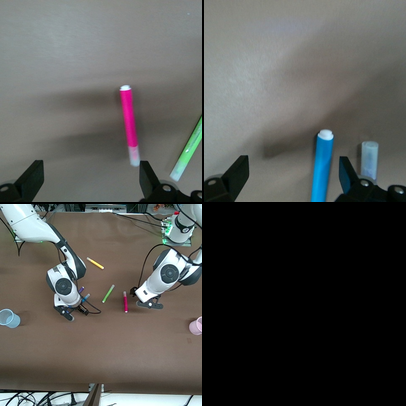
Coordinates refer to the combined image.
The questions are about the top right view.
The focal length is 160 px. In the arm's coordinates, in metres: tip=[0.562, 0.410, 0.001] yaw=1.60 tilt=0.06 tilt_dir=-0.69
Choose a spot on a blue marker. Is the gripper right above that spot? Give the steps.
Blue marker: at (322, 166)
Where the gripper would land: (296, 156)
Offset right in the image ~ 0.026 m
Offset up in the image ~ -0.004 m
Image right, in the arm's axes = (cos(yaw), sin(yaw)) = (cos(1.60), sin(1.60)) = (-0.029, 1.000)
Image up, in the arm's axes = (-sin(yaw), cos(yaw)) = (-1.000, -0.029)
Move = offset right * image right + offset up * image up = 0.026 * (-0.029, 1.000) + (-0.004) * (-1.000, -0.029) = (0.003, 0.026) m
Target = tip + move = (0.562, 0.410) + (0.003, 0.026) = (0.565, 0.436) m
Distance to move = sqrt(0.003**2 + 0.026**2) = 0.026 m
Lined up (within 0.02 m)? 0.026 >= 0.02, so no
